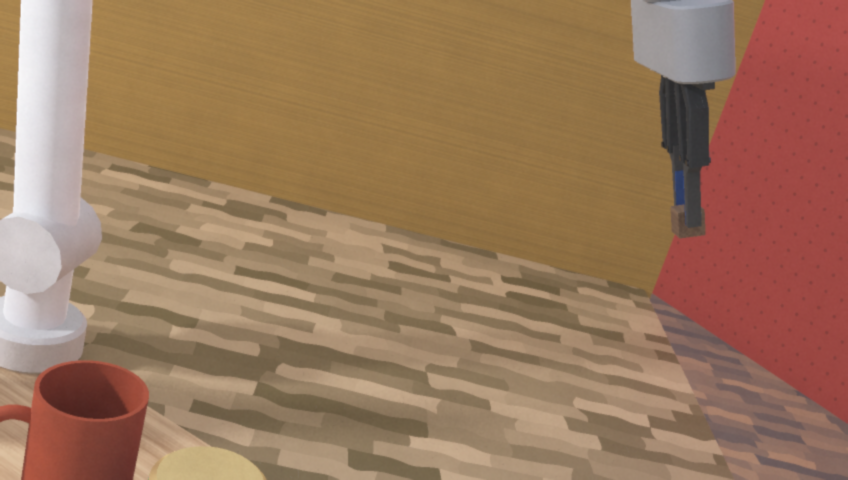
Camera-to-spot at (794, 456) range in centimetres? Format: JSON

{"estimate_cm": 276.5}

What depth would a depth sensor at the camera report for the spot at (660, 3) in centimetres? Format: JSON

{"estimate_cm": 69.7}

Distance of the spot at (79, 344) relative to the spot at (794, 456) in centimetres? Format: JSON

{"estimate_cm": 233.4}

What's the distance to the spot at (0, 288) from the camera position in centimetres? Format: JSON

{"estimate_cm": 98.6}

Work out how far the spot at (275, 305) is from the spot at (57, 396). (Unit: centimetres) Format: JSON

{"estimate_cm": 41.6}

How much further from the camera does the spot at (79, 344) appear to be than the spot at (57, 396) in centimetres? Format: JSON

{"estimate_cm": 19.2}

What's the depth of the spot at (275, 305) in this frame in centimetres? Format: JSON

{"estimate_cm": 110.4}

